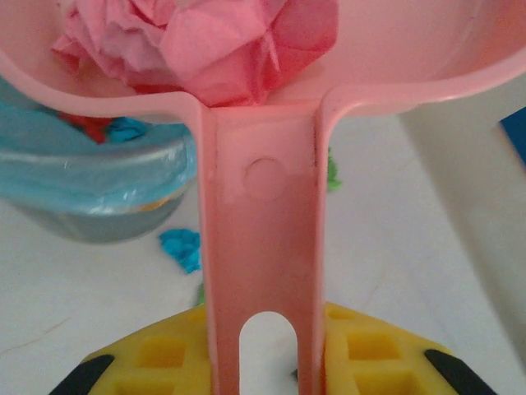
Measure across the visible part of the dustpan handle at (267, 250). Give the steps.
Actual size ≈ 2.5 cm
Edge pixels: (203, 250), (321, 250)
Size in the image = 321 - 203 = 118 px
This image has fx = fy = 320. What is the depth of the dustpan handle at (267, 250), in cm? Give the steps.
Distance from the camera = focal length · actual size / size in the image = 320 · 2.5 / 118 = 6.8 cm
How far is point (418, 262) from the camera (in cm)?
55.5
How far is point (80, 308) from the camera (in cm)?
36.5
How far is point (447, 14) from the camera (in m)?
0.092
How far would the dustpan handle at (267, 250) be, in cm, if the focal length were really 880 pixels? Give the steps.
Distance from the camera = focal length · actual size / size in the image = 880 · 2.5 / 118 = 18.6 cm
